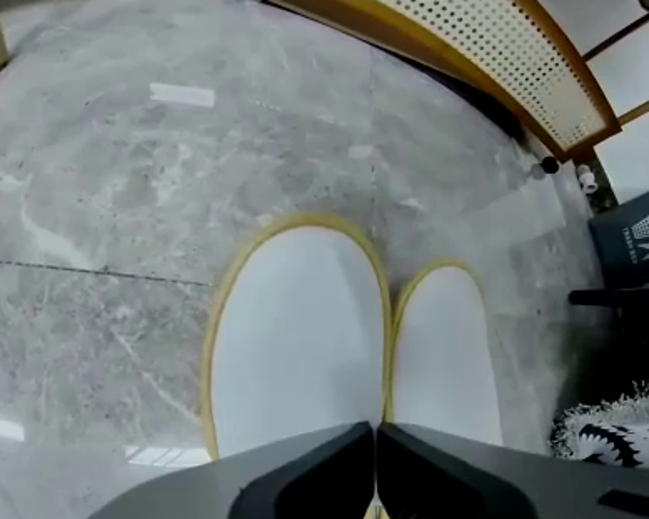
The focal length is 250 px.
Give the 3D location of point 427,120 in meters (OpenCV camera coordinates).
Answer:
(0.126, -0.184, 0.295)

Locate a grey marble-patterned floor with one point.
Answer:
[47, 259]

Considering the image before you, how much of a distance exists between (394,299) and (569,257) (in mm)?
457

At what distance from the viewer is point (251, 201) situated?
0.582 feet

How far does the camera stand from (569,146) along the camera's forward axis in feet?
1.145

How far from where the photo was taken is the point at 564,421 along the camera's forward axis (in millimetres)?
190

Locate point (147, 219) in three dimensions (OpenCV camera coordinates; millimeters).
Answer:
(-112, -28, 151)

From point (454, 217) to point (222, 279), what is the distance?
0.227 metres

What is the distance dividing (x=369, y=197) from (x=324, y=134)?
0.235 feet

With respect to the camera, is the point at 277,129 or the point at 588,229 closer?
the point at 277,129

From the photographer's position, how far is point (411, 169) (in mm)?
246

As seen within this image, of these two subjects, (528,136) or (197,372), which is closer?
(197,372)

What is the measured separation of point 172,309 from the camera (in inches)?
5.48

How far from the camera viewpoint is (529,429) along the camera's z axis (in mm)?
187

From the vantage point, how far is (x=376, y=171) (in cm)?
22.7

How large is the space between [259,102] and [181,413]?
0.782 ft

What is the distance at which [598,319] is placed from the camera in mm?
349

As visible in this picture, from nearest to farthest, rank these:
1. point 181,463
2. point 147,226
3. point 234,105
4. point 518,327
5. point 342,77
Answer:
point 181,463, point 147,226, point 234,105, point 518,327, point 342,77
